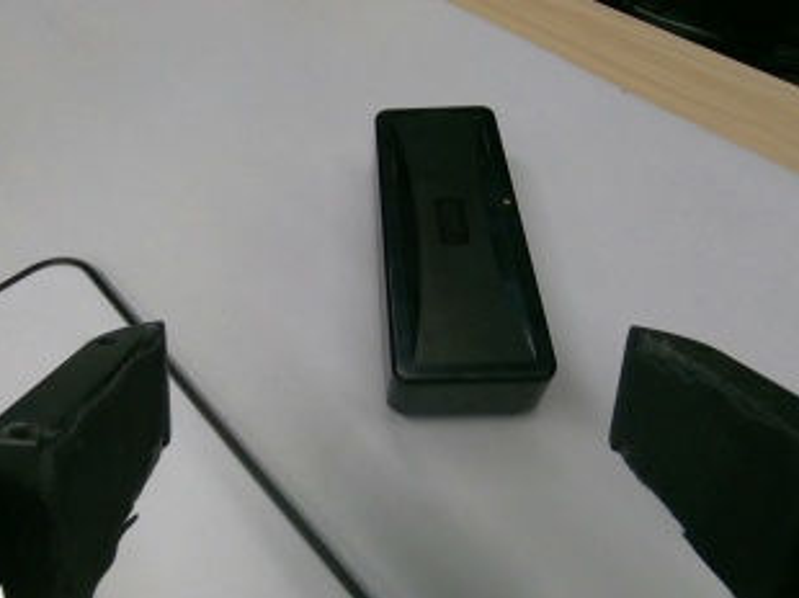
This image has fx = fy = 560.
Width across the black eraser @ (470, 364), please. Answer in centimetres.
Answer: 4.8
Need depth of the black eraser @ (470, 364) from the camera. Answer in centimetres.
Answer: 16.7
